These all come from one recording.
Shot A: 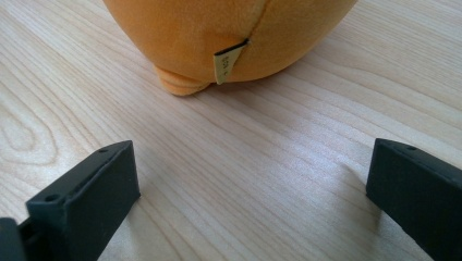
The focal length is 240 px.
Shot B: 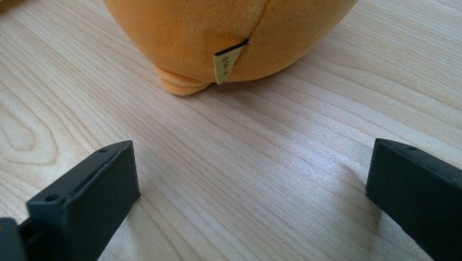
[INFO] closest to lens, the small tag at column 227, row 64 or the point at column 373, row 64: the small tag at column 227, row 64
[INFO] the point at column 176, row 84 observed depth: 103 millimetres
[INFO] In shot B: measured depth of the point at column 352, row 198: 94 millimetres
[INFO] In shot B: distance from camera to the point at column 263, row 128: 108 millimetres
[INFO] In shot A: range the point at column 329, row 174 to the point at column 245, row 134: 39 millimetres
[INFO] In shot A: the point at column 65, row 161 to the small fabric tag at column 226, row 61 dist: 82 millimetres
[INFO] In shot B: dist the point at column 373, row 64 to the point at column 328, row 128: 49 millimetres
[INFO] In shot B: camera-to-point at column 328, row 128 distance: 109 millimetres
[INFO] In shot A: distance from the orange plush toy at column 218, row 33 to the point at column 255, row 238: 72 millimetres
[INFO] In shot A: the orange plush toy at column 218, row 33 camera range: 67 millimetres
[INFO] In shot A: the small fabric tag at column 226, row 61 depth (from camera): 75 millimetres
